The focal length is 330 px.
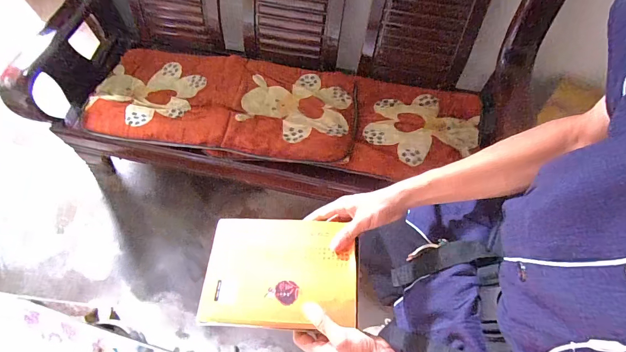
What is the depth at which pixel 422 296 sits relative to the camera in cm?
49.2

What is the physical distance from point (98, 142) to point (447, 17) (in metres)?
1.336

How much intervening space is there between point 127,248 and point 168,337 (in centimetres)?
40.3

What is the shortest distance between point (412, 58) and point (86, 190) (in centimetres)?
143.5

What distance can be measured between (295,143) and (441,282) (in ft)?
2.468

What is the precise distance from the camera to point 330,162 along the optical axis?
43.83 inches

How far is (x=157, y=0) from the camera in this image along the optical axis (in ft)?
4.067

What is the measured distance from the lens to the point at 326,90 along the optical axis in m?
1.211

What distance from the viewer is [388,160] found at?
1121mm

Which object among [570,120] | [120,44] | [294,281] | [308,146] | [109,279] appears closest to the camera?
[570,120]

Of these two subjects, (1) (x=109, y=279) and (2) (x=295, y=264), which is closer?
(2) (x=295, y=264)

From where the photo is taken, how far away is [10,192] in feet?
4.512

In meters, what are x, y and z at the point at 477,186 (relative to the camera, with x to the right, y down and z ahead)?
(0.218, 0.013, 0.438)

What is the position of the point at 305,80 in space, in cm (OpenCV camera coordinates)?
(-2.7, -35.5, 122.9)

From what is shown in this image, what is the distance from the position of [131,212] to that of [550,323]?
4.937 feet

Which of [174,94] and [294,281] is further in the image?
[174,94]

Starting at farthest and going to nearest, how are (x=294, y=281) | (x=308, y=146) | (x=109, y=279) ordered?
(x=109, y=279), (x=308, y=146), (x=294, y=281)

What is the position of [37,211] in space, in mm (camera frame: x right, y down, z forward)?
(-1125, 145, 1347)

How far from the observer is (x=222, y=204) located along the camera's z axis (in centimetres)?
143.4

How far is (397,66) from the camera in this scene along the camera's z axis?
1.289 m

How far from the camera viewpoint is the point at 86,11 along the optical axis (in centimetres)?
127.1

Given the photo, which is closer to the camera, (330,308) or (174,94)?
(330,308)

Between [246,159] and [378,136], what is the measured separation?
46.9 centimetres
